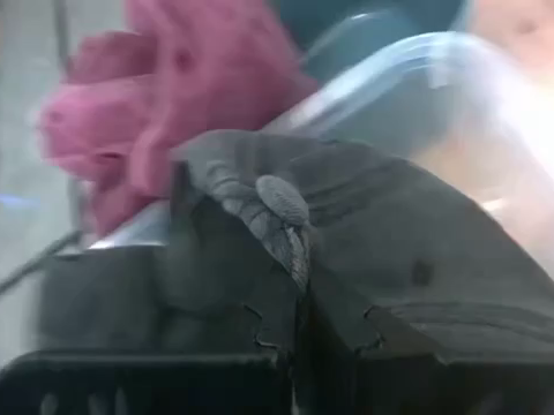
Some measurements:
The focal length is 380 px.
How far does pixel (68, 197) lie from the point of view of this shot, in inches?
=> ~78.5 inches
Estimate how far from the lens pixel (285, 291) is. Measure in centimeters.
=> ~8.1 centimeters
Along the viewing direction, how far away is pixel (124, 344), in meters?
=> ~0.120 meters
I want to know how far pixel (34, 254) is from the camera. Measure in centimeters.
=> ~205.0 centimeters
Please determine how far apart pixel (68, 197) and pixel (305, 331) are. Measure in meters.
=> ~2.224 meters
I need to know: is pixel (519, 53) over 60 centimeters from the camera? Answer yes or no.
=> no
